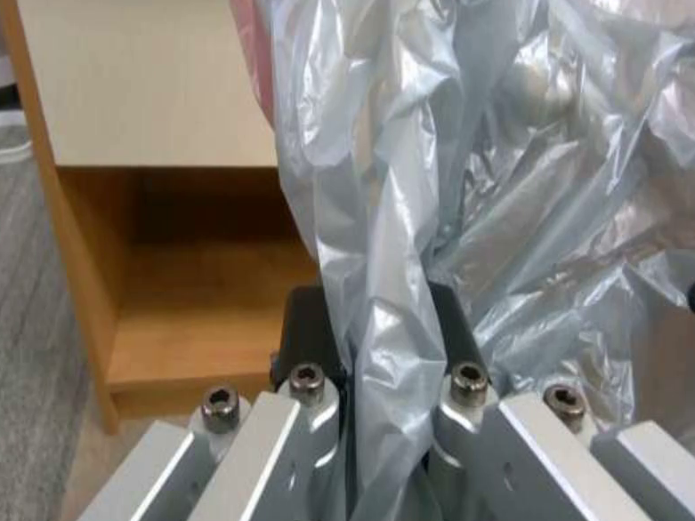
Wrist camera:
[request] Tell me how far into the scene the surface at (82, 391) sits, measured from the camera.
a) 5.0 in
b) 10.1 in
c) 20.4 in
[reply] c
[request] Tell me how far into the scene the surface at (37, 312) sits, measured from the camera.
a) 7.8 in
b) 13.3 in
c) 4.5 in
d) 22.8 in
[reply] d
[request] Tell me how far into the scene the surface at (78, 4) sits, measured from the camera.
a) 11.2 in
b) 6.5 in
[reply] a
